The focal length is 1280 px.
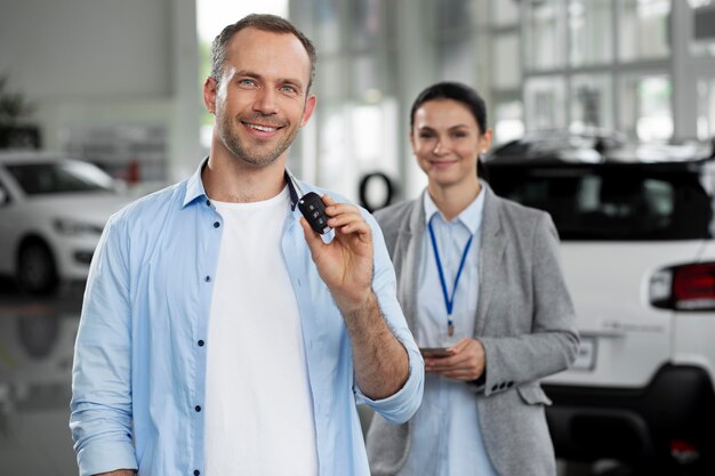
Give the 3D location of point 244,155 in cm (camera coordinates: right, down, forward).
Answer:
(-21, -15, 234)

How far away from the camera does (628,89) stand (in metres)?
17.8

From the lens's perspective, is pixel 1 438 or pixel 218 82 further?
pixel 1 438

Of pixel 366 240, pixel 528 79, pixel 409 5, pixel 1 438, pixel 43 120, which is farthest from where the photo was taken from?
pixel 43 120

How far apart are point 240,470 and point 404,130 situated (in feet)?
74.7

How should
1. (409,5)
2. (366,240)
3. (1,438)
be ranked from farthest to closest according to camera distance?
1. (409,5)
2. (1,438)
3. (366,240)

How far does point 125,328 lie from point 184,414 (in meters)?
0.20

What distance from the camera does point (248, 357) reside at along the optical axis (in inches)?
90.0

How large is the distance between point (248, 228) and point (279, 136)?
19 cm

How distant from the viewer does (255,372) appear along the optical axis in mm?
2285

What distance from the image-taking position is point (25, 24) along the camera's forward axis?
3169 centimetres

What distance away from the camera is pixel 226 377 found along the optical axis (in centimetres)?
229

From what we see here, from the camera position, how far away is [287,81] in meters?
2.36

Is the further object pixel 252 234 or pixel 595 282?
pixel 595 282

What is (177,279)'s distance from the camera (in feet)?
7.65

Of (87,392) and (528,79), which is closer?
(87,392)

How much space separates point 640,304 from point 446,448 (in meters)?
1.93

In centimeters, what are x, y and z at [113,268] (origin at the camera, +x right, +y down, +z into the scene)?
(-45, 6, 236)

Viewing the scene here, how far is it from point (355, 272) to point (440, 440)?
1.20m

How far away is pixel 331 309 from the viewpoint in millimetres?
2352

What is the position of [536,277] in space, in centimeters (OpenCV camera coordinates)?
(47, 11, 339)

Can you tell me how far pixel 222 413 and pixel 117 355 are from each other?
0.23 meters

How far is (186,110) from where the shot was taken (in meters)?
31.1
